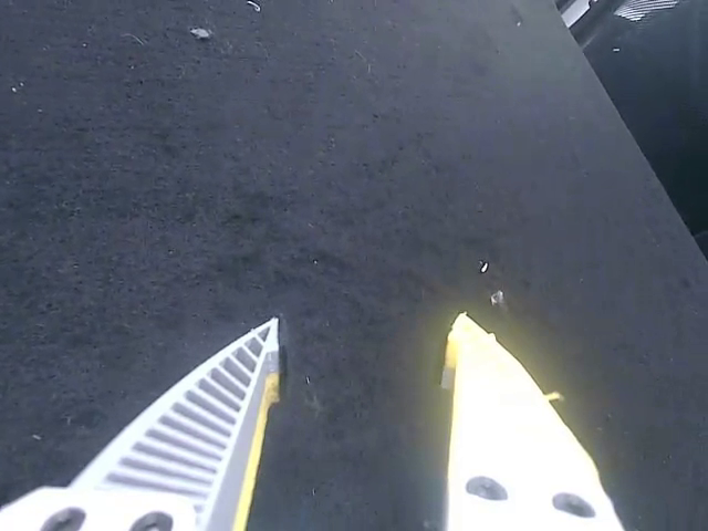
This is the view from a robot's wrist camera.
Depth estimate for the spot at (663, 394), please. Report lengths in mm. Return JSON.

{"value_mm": 304}

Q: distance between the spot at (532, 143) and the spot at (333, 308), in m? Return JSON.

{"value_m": 0.219}

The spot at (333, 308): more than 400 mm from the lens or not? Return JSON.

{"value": false}

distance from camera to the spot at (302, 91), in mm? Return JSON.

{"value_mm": 271}

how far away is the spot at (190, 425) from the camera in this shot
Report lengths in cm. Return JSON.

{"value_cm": 9.2}

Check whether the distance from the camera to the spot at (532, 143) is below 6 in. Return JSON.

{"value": false}

